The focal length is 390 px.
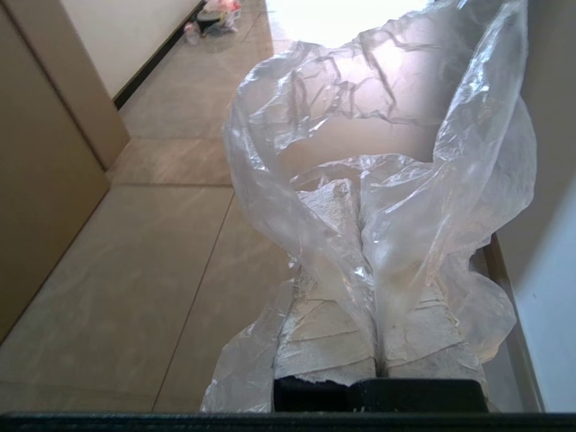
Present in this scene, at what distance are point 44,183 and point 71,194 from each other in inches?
3.68

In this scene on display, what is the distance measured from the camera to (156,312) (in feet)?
3.01

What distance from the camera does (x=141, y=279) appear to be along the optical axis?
0.99 meters

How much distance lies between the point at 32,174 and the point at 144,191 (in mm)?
306

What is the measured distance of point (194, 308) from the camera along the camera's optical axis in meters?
0.91

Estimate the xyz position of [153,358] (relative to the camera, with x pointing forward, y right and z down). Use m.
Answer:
(0.840, -0.281, 0.300)

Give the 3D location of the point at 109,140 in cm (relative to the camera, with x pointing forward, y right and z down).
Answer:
(132.4, -58.0, -24.6)

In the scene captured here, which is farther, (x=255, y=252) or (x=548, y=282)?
(x=255, y=252)

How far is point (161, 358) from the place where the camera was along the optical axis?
83.7 cm

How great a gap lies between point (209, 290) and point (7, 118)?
0.59 meters

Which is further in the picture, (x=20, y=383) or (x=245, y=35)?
(x=245, y=35)

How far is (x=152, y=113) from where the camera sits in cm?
156.8

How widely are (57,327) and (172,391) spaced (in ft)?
1.12

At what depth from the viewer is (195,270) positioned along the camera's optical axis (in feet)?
3.25

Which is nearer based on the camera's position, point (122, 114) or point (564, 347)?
point (564, 347)

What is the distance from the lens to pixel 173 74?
1.79m

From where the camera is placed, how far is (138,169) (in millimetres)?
1313

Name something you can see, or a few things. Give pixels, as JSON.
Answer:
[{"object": "trash bag", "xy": [465, 149]}]
